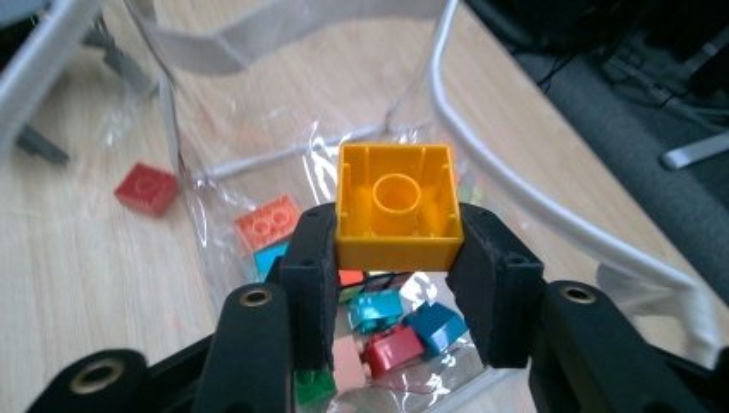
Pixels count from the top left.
The red brick @ (392,350) — depth? 24.5cm.
In the real world, how wide is the red brick @ (392,350)? 2.4cm.
Give the depth of the salmon-orange studded brick @ (269,222) relative to the camera. 28.4cm.
What length does the red brick @ (392,350) have? 3.8cm.
